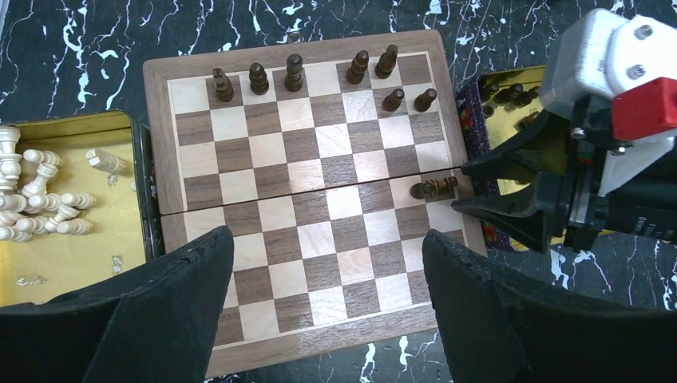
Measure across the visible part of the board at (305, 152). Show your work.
Actual size ~ 28.4 cm
Endpoints: (284, 45), (345, 346)
Apparent size = sqrt((345 - 284)**2 + (346 - 45)**2) = 307 px
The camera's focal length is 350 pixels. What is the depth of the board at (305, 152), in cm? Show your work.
Depth = focal length * actual size / apparent size = 350 * 28.4 / 307 = 32.4 cm
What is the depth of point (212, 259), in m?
0.122
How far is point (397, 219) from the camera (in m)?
0.322
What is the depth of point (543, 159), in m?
0.247
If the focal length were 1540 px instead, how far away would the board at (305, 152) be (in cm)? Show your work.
Depth = focal length * actual size / apparent size = 1540 * 28.4 / 307 = 142.5 cm
